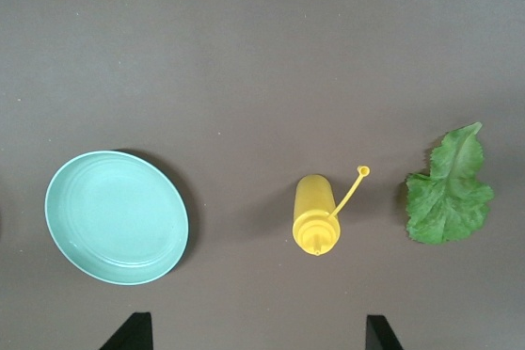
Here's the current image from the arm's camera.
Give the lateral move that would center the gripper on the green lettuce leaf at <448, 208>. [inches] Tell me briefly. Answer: 9.1 inches to the right, approximately.
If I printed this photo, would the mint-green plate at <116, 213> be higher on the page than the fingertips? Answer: Yes.
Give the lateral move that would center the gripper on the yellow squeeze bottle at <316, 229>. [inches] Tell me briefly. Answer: 1.6 inches to the right, approximately.
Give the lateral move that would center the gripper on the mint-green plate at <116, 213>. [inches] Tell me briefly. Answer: 8.9 inches to the left, approximately.
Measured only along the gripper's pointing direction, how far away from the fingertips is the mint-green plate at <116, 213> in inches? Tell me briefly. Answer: Estimated 13.9 inches.
